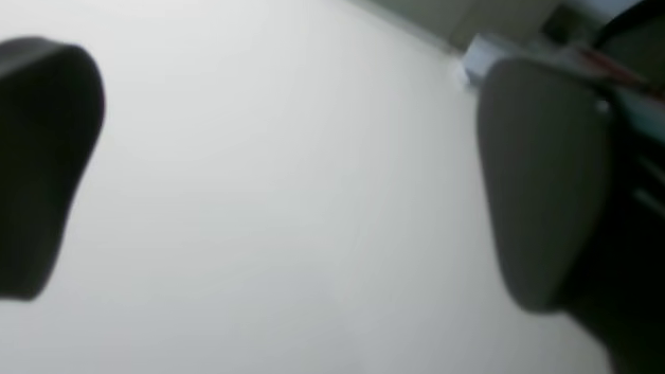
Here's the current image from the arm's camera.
<question>what is distance of the spot at x=250, y=319 to the camera
In mm, please. Format: JSON</question>
<answer>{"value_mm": 270}</answer>
<question>How far off is the spot at x=133, y=346 from the spot at x=256, y=330 in mm? Format: JSON</question>
<answer>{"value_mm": 58}</answer>
<question>Depth check: which is nearer the camera, the spot at x=285, y=371 or the spot at x=416, y=356? Format: JSON</question>
<answer>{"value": "spot at x=285, y=371"}</answer>
<question>Estimate how far from the lens the spot at x=455, y=264 is. In mm, please. Format: JSON</question>
<answer>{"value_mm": 382}</answer>
<question>Less than 100 millimeters between the lens and the spot at x=133, y=346? Format: JSON</question>
<answer>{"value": false}</answer>
